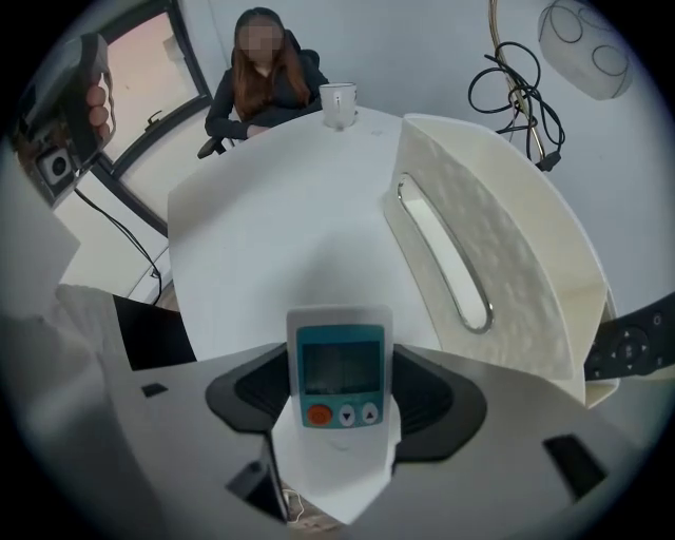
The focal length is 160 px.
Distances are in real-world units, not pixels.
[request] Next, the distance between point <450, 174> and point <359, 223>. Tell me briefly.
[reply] Close to 4.5in.
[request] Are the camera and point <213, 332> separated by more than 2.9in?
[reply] yes
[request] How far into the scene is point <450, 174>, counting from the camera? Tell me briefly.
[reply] I'd estimate 2.8in.
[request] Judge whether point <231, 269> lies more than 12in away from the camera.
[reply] no
